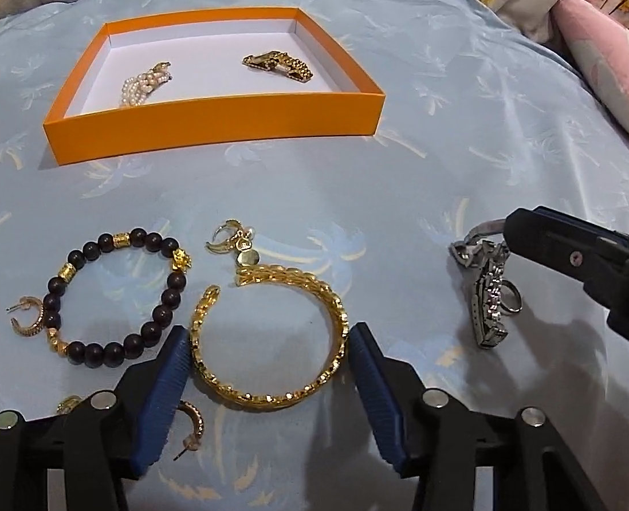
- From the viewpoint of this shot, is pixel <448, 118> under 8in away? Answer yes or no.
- no
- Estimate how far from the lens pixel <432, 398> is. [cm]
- The depth is 8.0cm.
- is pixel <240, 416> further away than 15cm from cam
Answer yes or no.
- no
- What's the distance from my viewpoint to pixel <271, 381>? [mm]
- Estimated at 121mm.
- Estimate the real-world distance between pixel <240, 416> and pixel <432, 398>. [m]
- Approximately 0.066m.
